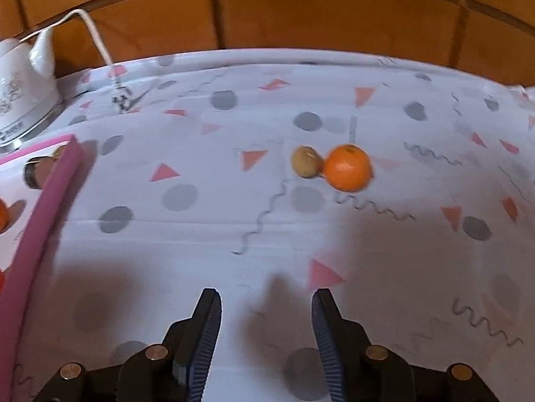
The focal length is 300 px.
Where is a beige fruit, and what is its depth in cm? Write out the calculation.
Position in the image: (305, 160)
Edges: (294, 150), (318, 174)
Size in the image = √((318 − 294)² + (174 − 150)²) = 34 px
Physical size ≈ 2.9 cm
Distance = focal length × physical size / size in the image = 300 × 2.9 / 34 = 25.6 cm
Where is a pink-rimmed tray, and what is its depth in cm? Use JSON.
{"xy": [28, 242], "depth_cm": 17.9}
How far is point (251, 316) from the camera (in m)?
0.172
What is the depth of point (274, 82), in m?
0.371
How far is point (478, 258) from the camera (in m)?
0.192
